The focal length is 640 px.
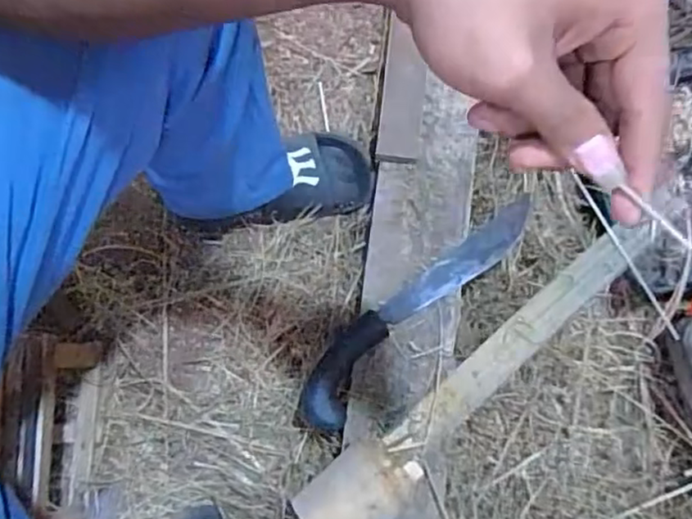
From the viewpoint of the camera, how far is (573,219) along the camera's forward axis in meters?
0.852

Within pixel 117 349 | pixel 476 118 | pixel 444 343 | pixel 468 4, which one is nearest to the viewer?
pixel 468 4

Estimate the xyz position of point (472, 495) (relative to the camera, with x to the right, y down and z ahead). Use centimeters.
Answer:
(14.8, 27.6, 75.8)

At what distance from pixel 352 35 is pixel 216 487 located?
633 mm

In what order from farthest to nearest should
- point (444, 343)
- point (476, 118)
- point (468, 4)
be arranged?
point (444, 343)
point (476, 118)
point (468, 4)

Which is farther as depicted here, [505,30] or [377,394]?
[377,394]

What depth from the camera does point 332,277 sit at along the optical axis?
828 millimetres

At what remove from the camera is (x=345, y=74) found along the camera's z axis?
2.910 ft

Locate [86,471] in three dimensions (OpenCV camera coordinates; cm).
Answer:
(-32.2, 26.2, 77.5)

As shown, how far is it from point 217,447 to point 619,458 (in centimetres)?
48.5

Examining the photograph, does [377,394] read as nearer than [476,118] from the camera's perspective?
No

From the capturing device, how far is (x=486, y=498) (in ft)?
2.483

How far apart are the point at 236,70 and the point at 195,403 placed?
435 millimetres

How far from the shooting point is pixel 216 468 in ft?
2.567

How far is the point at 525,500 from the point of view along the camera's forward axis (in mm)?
755

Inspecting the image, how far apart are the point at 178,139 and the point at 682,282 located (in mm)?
590

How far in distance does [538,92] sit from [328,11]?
29.21 inches

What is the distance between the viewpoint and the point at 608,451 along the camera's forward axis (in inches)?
30.83

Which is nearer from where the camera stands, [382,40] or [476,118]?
[476,118]

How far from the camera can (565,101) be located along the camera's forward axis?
248 millimetres

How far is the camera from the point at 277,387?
0.802 metres

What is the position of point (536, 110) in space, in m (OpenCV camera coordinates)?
(0.072, -0.056, 0.247)

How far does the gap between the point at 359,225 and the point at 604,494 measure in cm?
43.8
